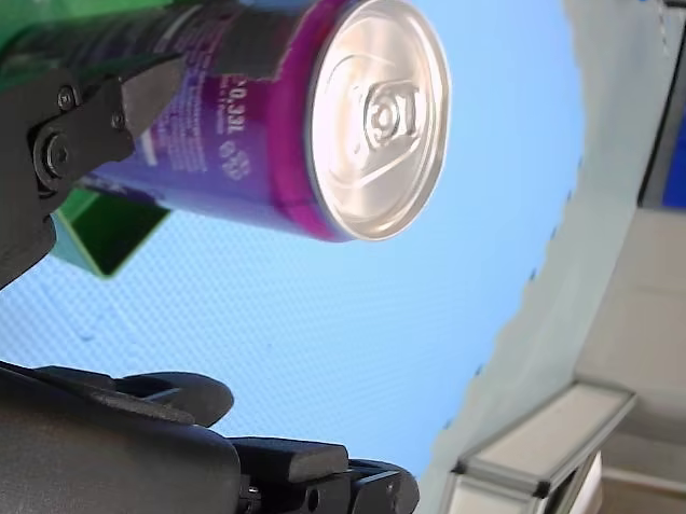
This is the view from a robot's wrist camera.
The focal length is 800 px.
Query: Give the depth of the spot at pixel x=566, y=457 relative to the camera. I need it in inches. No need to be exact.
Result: 44 in
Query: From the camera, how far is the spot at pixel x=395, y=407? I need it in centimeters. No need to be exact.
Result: 43 cm
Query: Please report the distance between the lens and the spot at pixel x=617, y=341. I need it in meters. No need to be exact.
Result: 1.36 m
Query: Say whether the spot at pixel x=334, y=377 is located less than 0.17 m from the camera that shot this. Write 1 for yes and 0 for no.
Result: 0
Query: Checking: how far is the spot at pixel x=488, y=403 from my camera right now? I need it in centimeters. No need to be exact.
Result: 110 cm
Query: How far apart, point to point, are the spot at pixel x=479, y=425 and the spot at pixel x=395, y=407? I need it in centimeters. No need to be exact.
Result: 70 cm
